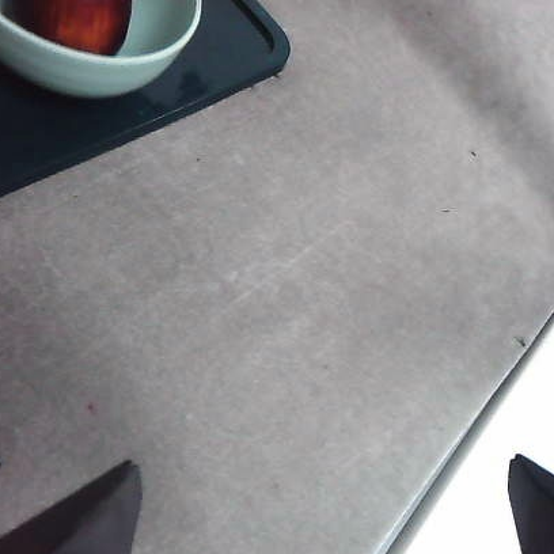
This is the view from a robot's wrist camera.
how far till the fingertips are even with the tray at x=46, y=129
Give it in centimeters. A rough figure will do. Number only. 24
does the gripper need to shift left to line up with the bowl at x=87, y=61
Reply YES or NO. YES
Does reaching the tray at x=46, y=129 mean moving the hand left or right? left
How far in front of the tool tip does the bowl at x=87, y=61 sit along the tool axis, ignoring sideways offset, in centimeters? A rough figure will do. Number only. 21
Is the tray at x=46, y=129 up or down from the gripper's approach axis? up
